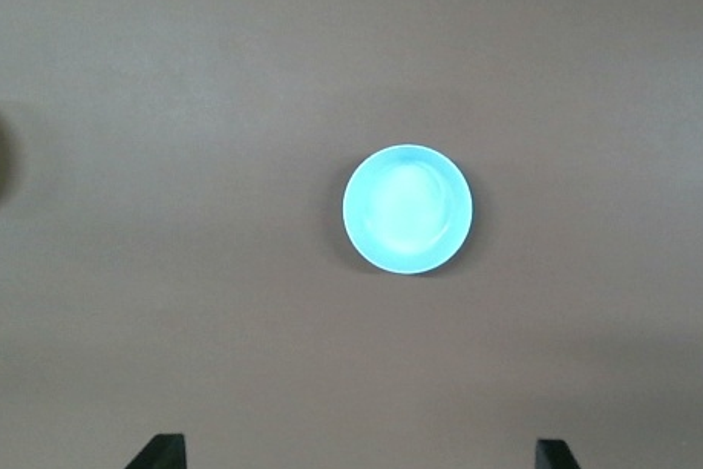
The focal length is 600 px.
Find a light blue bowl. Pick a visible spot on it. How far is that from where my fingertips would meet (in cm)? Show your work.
Where the fingertips would meet: pixel (366, 449), depth ≈ 16.4 cm
Light blue bowl: pixel (406, 196), depth ≈ 59.1 cm
Forward = object depth - fingertip depth = 59.1 - 16.4 = 42.7 cm
Right of the fingertips ≈ 1.2 cm
Down from the fingertips ≈ -9.6 cm
Straight-line distance = √(forward² + right² + down²) = √(42.7² + 1.2² + (-9.6)²) = 43.8 cm
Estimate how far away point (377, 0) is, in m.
0.58
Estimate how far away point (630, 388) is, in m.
0.60
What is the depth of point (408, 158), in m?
0.58
